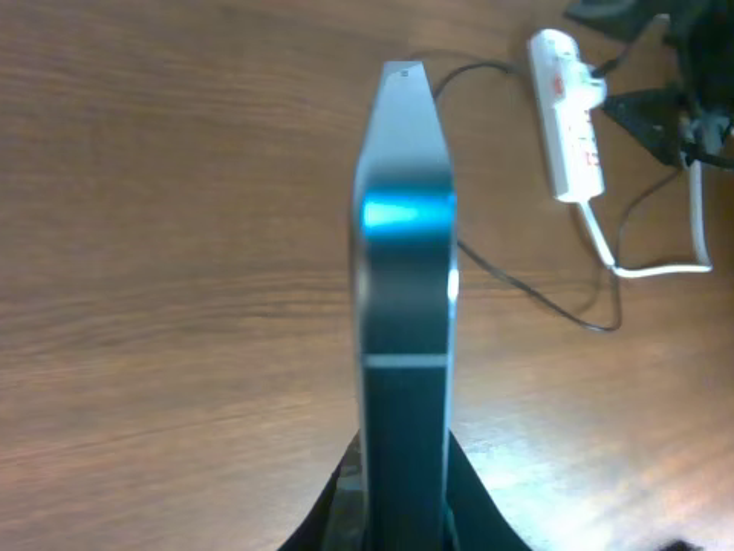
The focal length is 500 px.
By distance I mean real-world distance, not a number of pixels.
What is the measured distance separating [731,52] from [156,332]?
1.323 ft

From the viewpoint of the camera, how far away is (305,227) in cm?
42.5

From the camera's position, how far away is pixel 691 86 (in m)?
0.280

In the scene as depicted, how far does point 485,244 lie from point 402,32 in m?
0.233

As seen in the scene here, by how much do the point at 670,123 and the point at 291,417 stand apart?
35.4 cm

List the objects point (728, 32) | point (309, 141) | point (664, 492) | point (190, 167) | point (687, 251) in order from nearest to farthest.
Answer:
point (728, 32) < point (190, 167) < point (309, 141) < point (664, 492) < point (687, 251)

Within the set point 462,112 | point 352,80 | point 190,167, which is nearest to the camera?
point 190,167

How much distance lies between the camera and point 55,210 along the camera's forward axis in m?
0.349

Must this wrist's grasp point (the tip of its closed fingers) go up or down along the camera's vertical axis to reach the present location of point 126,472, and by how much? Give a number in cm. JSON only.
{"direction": "down", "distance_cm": 9.6}

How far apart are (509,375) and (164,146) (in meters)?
0.373

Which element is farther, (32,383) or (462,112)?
(462,112)

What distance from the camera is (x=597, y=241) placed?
1.869 feet

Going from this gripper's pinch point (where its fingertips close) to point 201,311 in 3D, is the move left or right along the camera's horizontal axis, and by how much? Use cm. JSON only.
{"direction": "left", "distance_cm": 12.9}

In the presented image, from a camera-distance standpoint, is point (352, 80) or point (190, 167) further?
point (352, 80)

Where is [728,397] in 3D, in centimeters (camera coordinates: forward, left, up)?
(66.3, -51.7, -17.4)

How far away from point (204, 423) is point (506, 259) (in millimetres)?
329

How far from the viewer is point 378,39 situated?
493mm

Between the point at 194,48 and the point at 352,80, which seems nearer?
the point at 194,48

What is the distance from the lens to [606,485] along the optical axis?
52.8 cm

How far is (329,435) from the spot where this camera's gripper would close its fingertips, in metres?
0.325

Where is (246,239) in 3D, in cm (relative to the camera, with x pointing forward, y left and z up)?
(40.2, 9.4, 2.8)

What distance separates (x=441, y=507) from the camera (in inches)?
2.51

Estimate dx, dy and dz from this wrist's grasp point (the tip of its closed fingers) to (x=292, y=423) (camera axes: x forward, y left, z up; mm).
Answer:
(298, 64, -81)

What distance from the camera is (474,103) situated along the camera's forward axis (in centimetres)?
53.5

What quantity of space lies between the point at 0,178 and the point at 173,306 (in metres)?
0.133

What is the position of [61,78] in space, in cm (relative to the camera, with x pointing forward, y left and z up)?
(36.5, 21.3, 13.8)

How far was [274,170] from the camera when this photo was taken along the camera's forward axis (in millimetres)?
421
